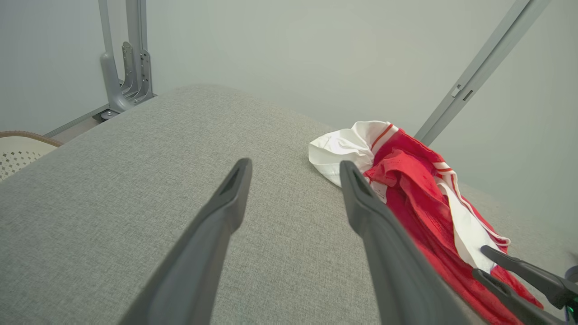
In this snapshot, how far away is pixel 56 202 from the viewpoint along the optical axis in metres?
0.189

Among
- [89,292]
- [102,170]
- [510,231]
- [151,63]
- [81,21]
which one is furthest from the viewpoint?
[151,63]

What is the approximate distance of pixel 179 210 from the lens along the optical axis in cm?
21.5

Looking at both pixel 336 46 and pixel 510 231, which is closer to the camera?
pixel 510 231

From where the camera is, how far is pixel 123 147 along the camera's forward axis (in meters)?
0.255

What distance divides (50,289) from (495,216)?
0.566m

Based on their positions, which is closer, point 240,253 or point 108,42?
point 240,253

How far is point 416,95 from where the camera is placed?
61.8 cm

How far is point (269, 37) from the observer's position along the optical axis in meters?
0.586

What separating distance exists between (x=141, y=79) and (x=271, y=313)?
31.32 inches

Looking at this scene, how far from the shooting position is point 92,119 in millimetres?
619

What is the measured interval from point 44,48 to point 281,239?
2.057 feet

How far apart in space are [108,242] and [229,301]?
111mm

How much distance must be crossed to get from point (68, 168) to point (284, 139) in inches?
10.27

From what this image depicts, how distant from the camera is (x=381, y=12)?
1.706 ft

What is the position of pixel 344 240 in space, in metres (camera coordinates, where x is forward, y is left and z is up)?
(0.243, -0.062, -0.093)

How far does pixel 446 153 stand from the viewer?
698mm

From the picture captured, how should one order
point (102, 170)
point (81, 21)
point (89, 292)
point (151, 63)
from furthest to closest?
1. point (151, 63)
2. point (81, 21)
3. point (102, 170)
4. point (89, 292)

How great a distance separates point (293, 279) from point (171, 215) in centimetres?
12.9

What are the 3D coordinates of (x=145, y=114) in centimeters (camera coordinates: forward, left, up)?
(31.1, 20.2, 5.8)

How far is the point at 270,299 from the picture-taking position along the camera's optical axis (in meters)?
0.182

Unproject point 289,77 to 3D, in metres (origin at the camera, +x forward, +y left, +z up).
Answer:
(0.644, -0.004, 0.227)

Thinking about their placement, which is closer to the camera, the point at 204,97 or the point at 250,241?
the point at 250,241
